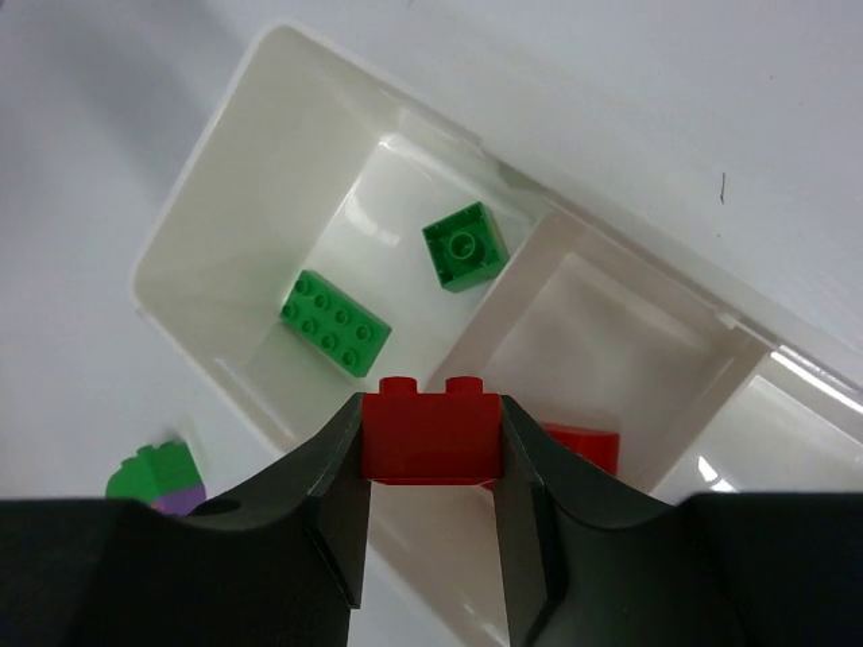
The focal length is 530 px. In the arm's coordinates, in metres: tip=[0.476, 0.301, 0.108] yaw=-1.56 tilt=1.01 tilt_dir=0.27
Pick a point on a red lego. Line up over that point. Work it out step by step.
Red lego: pixel (424, 438)
Going straight down, the gripper lands at: (431, 406)
Gap right in the image ~ 0.010 m
Gap up in the image ~ -0.006 m
Image right, in the arm's axes = (cos(yaw), sin(yaw)) = (cos(-1.56), sin(-1.56)) = (0.011, -1.000)
Image up, in the arm's axes = (-sin(yaw), cos(yaw)) = (1.000, 0.011)
Move = gap right * image right + gap up * image up = 0.010 * (0.011, -1.000) + (-0.006) * (1.000, 0.011) = (-0.006, -0.010) m
Goal = tip + move = (0.476, 0.301) + (-0.006, -0.010) = (0.470, 0.291) m
Distance to move = sqrt((-0.006)**2 + (-0.010)**2) = 0.012 m
Lined up before the move (within 0.02 m)? 0.012 < 0.02, so yes
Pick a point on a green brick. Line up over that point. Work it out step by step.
Green brick: pixel (318, 310)
Going straight down, the gripper lands at: (431, 406)
Gap right in the image ~ -0.110 m
Gap up in the image ~ 0.047 m
Image right, in the arm's axes = (cos(yaw), sin(yaw)) = (cos(-1.56), sin(-1.56)) = (0.011, -1.000)
Image up, in the arm's axes = (-sin(yaw), cos(yaw)) = (1.000, 0.011)
Move = gap right * image right + gap up * image up = -0.110 * (0.011, -1.000) + 0.047 * (1.000, 0.011) = (0.046, 0.111) m
Goal = tip + move = (0.476, 0.301) + (0.046, 0.111) = (0.522, 0.412) m
Distance to move = sqrt(0.046**2 + 0.111**2) = 0.120 m
Lined up before the move (within 0.02 m)? 0.120 >= 0.02, so no
